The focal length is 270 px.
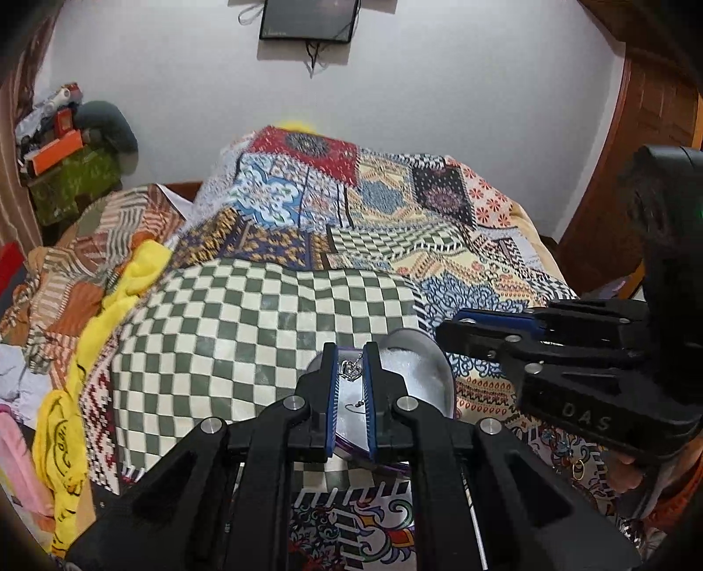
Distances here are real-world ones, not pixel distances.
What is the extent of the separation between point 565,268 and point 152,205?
243.5 centimetres

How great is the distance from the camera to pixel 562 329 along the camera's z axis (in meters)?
0.117

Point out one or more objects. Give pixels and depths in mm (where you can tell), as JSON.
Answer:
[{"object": "patchwork blanket", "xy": [395, 207], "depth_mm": 522}, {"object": "yellow cloth", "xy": [118, 304]}, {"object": "grey box", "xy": [422, 346], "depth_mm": 185}]

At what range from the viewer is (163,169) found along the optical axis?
1.107 m

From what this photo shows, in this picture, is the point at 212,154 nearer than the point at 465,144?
Yes

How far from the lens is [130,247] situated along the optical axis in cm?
54.3

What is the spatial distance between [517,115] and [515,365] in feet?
5.533

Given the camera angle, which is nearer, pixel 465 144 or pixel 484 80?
pixel 484 80

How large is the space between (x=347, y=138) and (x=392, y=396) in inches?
53.05

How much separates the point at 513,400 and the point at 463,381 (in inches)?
1.83

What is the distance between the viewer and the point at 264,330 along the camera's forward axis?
0.190 meters

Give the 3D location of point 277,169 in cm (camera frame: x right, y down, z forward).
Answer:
(-13.2, -19.9, 43.2)

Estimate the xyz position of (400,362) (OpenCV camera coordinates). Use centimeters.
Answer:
(3.3, 5.5, 18.1)

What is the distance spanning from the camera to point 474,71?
95.5 cm

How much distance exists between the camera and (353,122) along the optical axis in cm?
114.6

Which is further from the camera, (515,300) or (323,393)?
(515,300)

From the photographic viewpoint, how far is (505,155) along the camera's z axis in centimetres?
131.2

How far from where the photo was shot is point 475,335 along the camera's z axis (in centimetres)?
12.5
